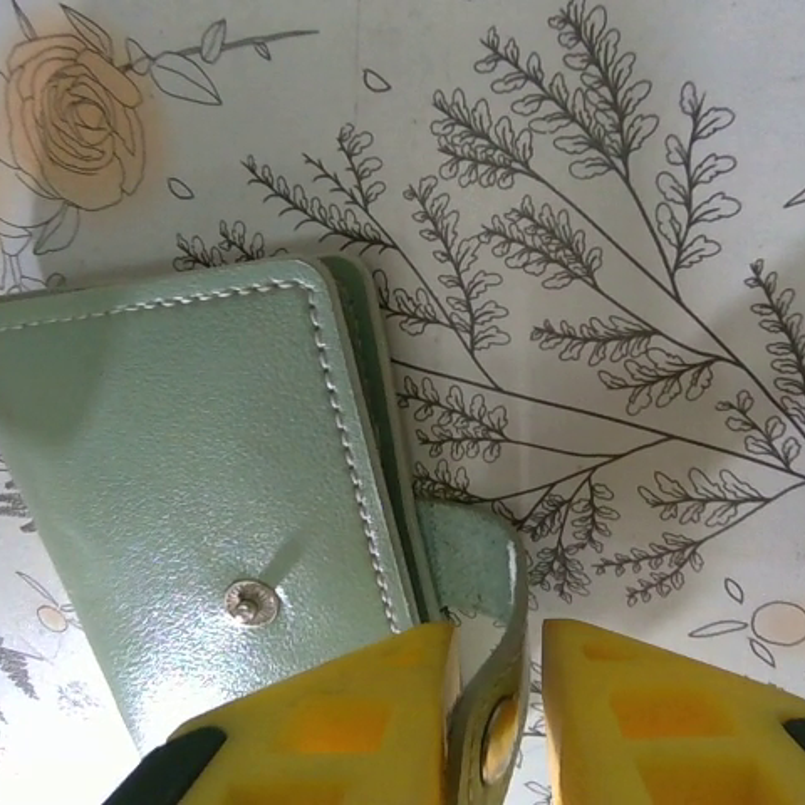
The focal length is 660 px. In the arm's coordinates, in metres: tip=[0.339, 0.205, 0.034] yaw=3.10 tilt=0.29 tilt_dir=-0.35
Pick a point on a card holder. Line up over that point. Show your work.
Card holder: at (195, 428)
Where the gripper would land: (529, 577)
Error right in the picture ~ -0.044 m
Error up in the picture ~ 0.030 m
Picture right, in the arm's axes = (cos(yaw), sin(yaw)) = (cos(3.10), sin(3.10)) = (-0.999, 0.042)
Picture up, in the arm's axes = (-sin(yaw), cos(yaw)) = (-0.042, -0.999)
Move = error right * picture right + error up * picture up = -0.044 * (-0.999, 0.042) + 0.030 * (-0.042, -0.999) = (0.043, -0.032) m
Target = tip + move = (0.339, 0.205) + (0.043, -0.032) = (0.382, 0.173) m
Length of the move = sqrt(0.043**2 + (-0.032)**2) = 0.054 m
Already lined up (within 0.02 m)? 0.054 >= 0.02, so no
